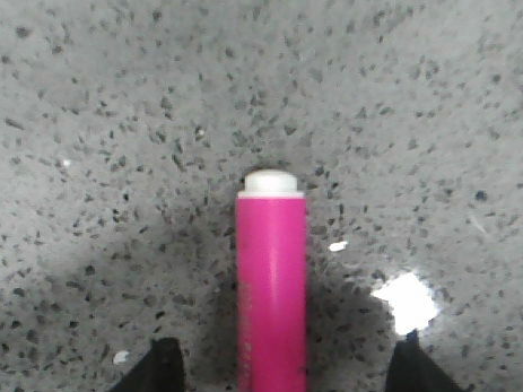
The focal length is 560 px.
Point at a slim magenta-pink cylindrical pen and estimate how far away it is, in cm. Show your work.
Location: (271, 203)
Opposite edges: (239, 343), (305, 342)
Size in the image = sqrt((305 - 239)**2 + (343 - 342)**2) = 66 px
True size ~ 1.5 cm
Distance from the camera = focal length * true size / size in the image = 560 * 1.5 / 66 = 12.7 cm
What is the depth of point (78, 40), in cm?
13.2
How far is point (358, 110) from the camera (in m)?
0.135
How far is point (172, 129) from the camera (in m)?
0.133
